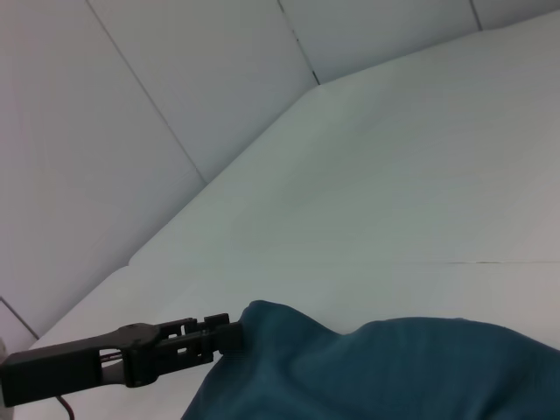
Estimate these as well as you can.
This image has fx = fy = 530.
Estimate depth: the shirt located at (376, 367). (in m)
0.372 metres.
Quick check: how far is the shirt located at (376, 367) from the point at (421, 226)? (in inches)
7.0 inches.
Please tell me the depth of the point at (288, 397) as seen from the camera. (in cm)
38.2 centimetres.
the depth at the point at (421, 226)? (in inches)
19.9 inches.
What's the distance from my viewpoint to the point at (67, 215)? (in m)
0.815 metres.
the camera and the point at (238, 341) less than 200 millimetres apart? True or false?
False.
